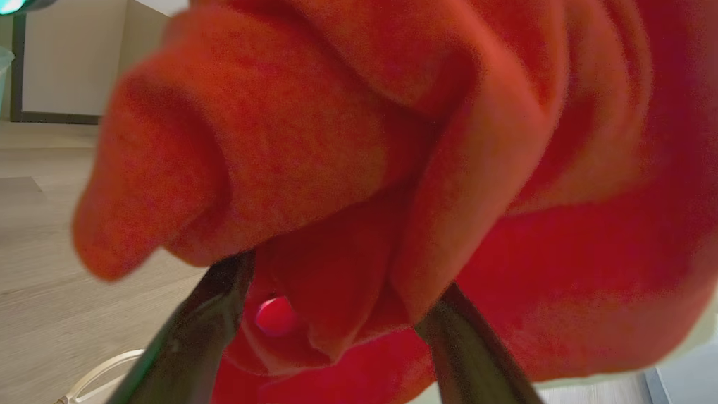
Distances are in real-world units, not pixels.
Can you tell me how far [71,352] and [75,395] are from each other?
22.8 centimetres

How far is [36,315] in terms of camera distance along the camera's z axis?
574 mm

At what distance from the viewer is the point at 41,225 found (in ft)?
2.43

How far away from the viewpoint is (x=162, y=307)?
71.4 cm

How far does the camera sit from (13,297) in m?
0.58

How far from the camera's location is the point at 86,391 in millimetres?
401

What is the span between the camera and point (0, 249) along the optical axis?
0.64 m

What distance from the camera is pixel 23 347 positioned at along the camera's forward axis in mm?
524

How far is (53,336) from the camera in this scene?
561 mm

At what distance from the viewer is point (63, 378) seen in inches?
20.33

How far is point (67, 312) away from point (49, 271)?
4.71 inches

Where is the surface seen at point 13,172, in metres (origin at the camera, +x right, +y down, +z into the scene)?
(-0.912, -0.075, 0.813)

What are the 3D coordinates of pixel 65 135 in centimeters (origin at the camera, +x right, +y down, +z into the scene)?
(-97.3, -21.7, 104.2)

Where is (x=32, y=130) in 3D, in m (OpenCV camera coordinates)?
(-1.033, -0.225, 0.977)
